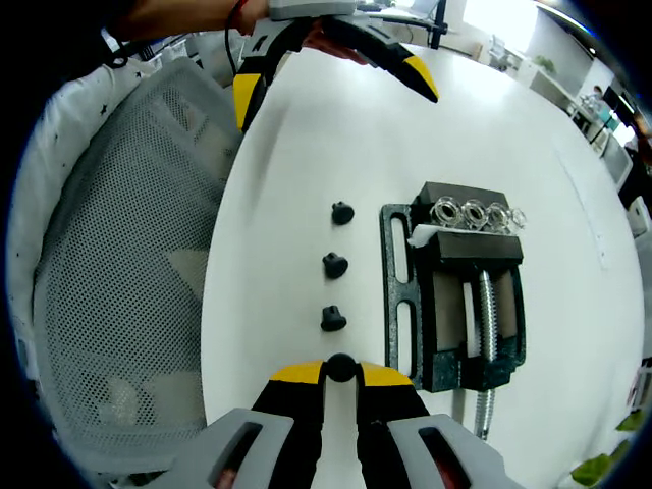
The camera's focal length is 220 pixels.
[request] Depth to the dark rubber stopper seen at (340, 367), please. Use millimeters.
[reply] 117 mm
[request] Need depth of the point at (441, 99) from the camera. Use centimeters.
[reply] 25.0 cm
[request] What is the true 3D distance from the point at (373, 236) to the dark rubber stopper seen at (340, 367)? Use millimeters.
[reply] 105 mm
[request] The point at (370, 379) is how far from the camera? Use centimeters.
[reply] 8.4 cm
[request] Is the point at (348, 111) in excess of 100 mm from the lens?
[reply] yes
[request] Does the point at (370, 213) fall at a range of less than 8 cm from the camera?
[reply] no
